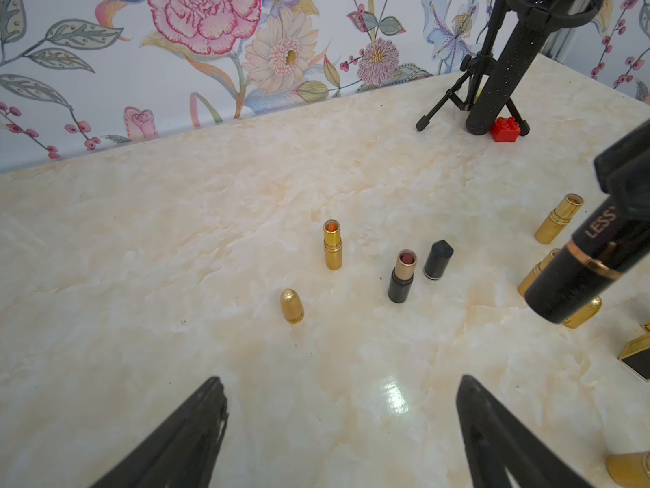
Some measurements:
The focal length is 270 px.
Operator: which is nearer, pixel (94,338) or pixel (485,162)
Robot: pixel (94,338)
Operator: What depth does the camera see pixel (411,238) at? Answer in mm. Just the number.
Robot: 318
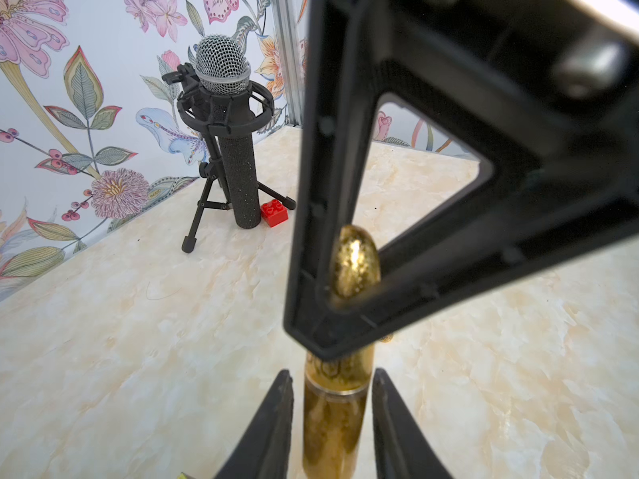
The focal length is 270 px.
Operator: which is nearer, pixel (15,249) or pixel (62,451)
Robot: pixel (62,451)
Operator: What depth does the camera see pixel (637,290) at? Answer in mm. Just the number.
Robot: 282
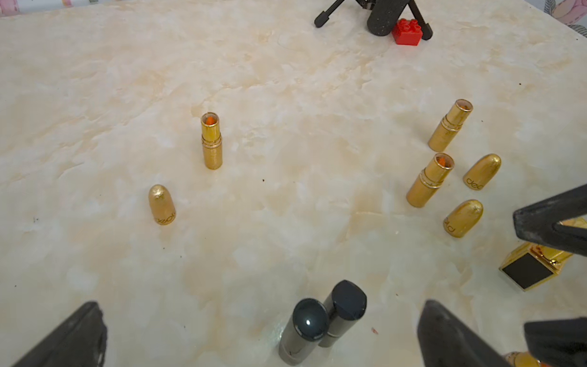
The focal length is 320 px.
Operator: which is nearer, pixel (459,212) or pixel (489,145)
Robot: pixel (459,212)
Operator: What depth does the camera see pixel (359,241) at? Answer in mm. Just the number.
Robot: 298
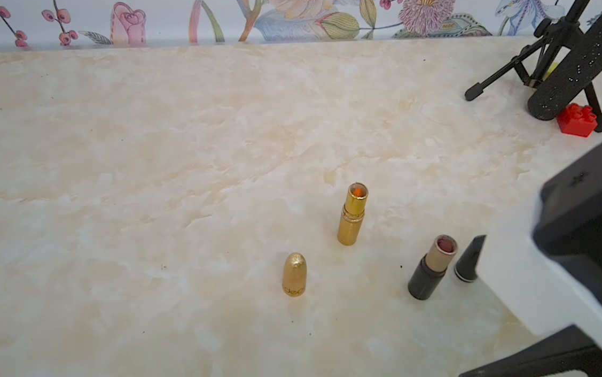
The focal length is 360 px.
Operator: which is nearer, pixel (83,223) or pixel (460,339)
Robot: pixel (460,339)
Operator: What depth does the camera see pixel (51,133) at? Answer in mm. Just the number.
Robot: 387
